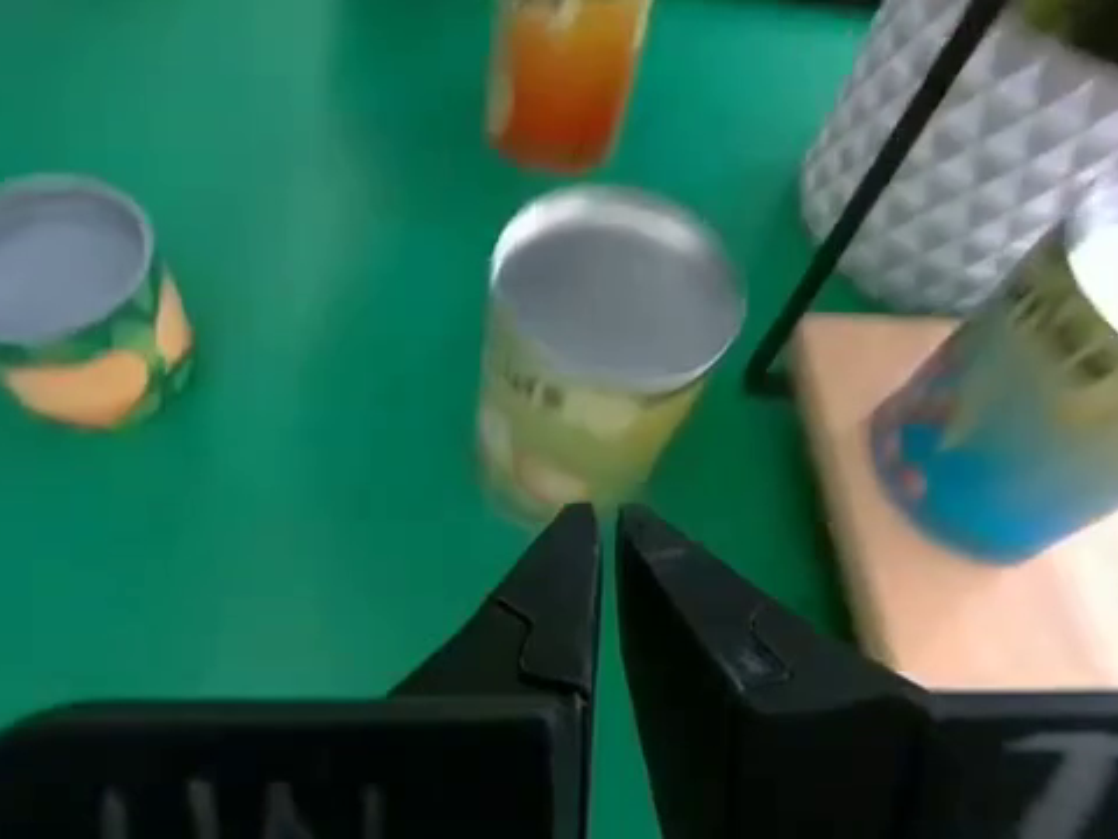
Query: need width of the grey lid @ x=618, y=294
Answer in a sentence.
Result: The width across the grey lid @ x=618, y=294 works out to 66 mm.
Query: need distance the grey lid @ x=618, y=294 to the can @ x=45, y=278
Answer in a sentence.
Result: The actual distance between the grey lid @ x=618, y=294 and the can @ x=45, y=278 is close to 176 mm.
